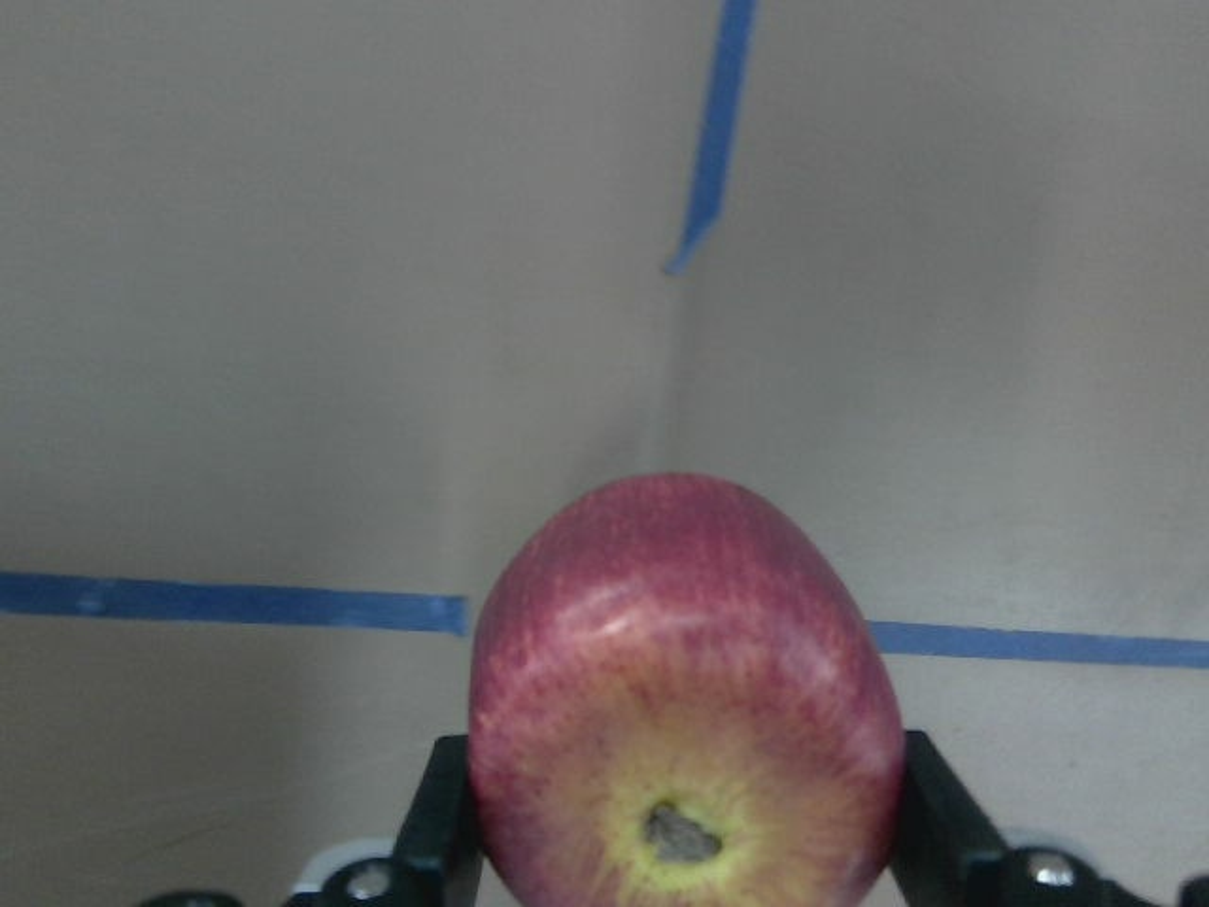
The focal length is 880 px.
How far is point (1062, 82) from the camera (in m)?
0.267
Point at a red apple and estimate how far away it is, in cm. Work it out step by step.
Pixel: (686, 726)
Opposite edges: (471, 690), (890, 690)
Span in pixels = 890 - 471 = 419 px
Actual span ≈ 6.8 cm
Depth = focal length × actual span / span in pixels = 880 × 6.8 / 419 = 14.3 cm
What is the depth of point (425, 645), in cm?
23.5
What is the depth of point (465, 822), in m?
0.136
